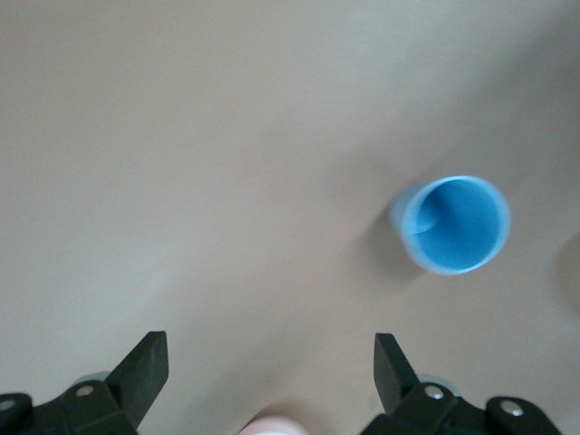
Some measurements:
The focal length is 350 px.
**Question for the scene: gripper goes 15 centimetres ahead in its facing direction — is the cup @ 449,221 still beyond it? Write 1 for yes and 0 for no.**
1

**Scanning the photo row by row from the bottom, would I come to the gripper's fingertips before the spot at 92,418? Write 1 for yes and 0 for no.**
0.

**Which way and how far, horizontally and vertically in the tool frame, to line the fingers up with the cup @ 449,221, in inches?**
It's 6.9 inches right and 1.7 inches up.

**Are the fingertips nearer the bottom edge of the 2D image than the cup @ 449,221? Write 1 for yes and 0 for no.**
1.

